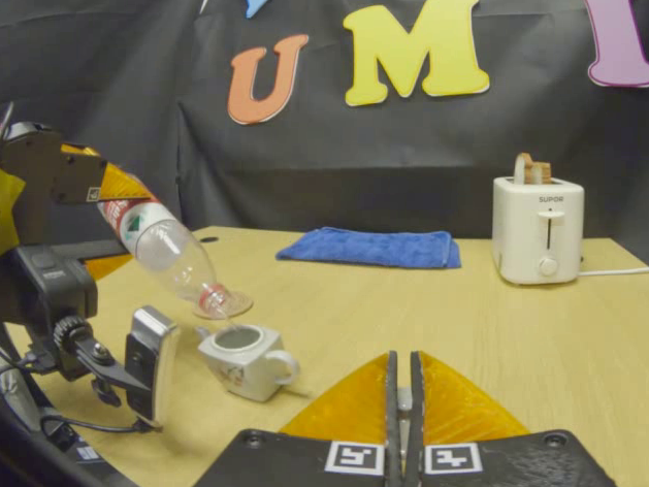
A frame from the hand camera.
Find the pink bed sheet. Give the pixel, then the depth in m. I don't see any pink bed sheet in this image.
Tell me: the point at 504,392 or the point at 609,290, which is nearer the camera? The point at 504,392
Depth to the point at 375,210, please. About 0.761 metres
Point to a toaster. 538,230
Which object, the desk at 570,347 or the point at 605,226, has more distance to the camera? The point at 605,226
